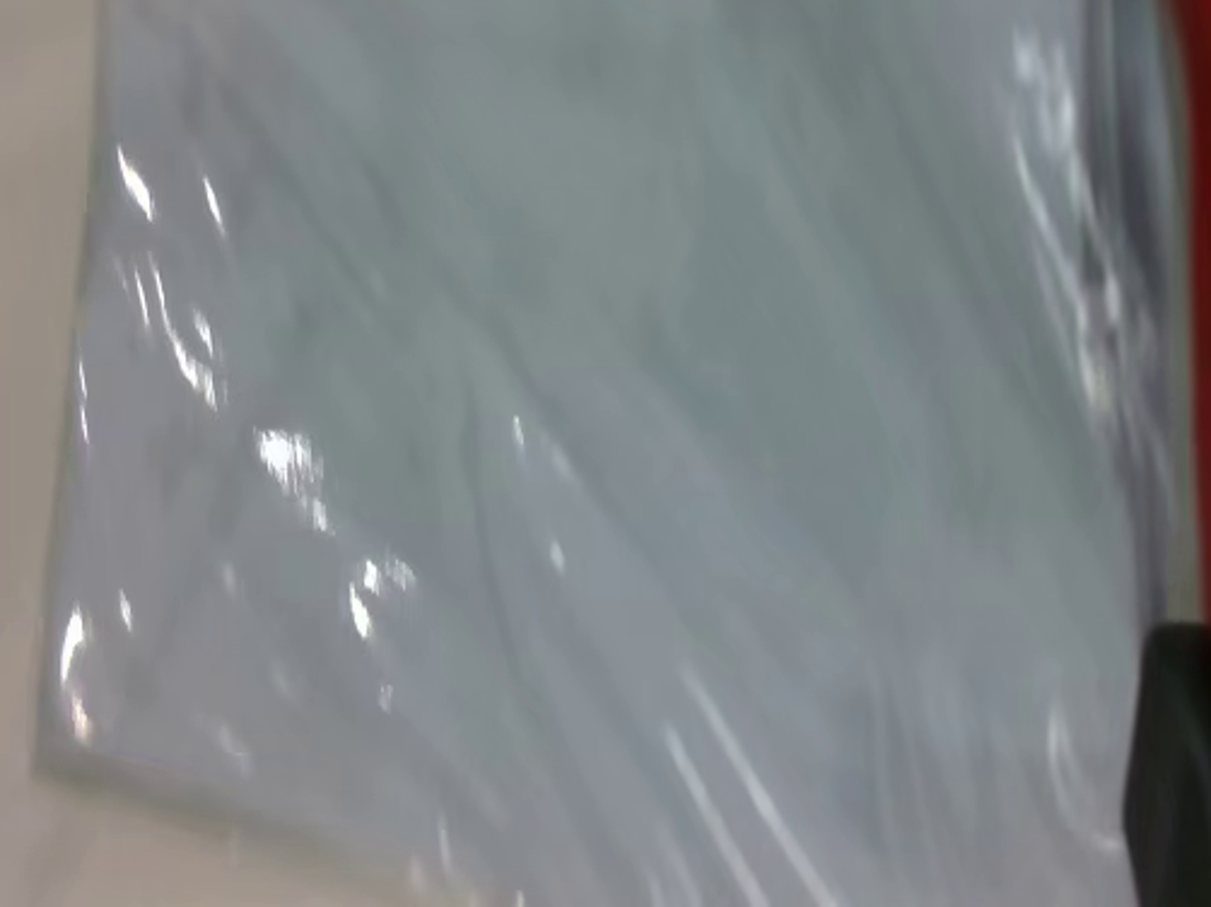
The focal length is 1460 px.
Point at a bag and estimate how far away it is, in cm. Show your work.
Position in the image: (609, 353)
Edges: (78, 328), (1180, 328)
Apparent size = 1180 - 78 = 1102 px
Real size ≈ 19.4 cm
Depth = focal length · real size / apparent size = 1460 · 19.4 / 1102 = 25.7 cm
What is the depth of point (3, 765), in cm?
28.6
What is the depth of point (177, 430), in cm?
27.0
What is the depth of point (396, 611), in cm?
26.1
